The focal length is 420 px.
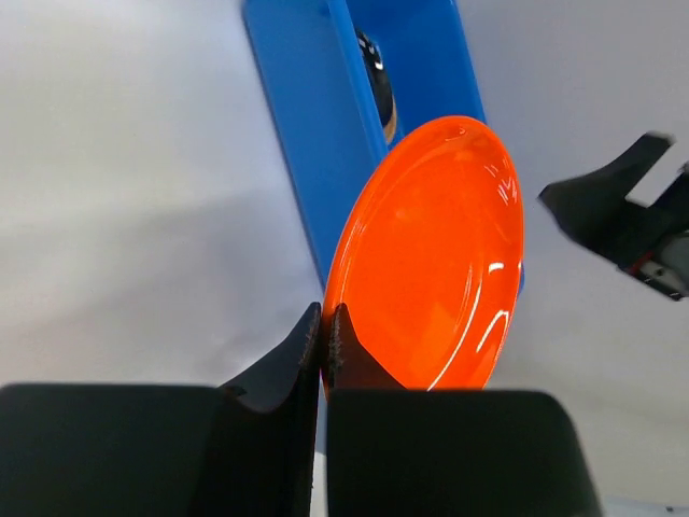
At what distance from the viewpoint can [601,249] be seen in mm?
333

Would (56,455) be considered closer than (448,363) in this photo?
Yes

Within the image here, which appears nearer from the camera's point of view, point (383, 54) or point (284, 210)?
point (284, 210)

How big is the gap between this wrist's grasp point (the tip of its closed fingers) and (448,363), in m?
0.095

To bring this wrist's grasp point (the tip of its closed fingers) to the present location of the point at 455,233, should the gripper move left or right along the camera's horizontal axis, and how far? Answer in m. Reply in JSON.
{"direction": "right", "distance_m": 0.058}

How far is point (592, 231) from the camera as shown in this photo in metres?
0.334

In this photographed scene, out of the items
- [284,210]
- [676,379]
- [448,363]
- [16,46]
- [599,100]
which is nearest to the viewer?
[448,363]

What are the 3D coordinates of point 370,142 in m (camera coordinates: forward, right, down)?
(0.401, 0.025, -0.114)

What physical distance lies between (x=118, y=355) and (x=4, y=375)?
0.071 m

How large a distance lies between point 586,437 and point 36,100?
3.116 ft

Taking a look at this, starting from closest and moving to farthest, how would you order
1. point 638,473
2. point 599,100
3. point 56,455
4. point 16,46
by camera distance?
point 56,455, point 16,46, point 599,100, point 638,473

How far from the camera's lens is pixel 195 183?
40.3 cm

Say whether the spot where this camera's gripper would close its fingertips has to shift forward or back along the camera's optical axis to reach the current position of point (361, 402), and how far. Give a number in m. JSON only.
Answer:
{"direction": "back", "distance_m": 0.116}

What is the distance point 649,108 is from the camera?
0.589 meters

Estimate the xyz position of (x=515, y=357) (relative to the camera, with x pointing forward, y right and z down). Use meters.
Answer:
(0.816, 0.331, 0.183)

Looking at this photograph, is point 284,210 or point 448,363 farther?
point 284,210

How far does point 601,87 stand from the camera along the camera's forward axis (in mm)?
611

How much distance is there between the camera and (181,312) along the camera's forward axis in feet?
1.212

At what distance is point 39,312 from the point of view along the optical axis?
28.6 centimetres

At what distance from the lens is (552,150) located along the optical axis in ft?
2.200

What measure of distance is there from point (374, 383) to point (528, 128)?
0.707 meters

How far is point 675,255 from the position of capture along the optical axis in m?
0.282

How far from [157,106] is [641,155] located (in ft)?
1.347

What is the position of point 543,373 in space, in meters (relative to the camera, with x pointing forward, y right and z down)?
(0.796, 0.376, 0.210)

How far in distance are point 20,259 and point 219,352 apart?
172 millimetres

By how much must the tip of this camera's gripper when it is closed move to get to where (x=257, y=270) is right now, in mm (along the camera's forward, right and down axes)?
(296, -85, -8)

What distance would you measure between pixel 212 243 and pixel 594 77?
1.938 feet
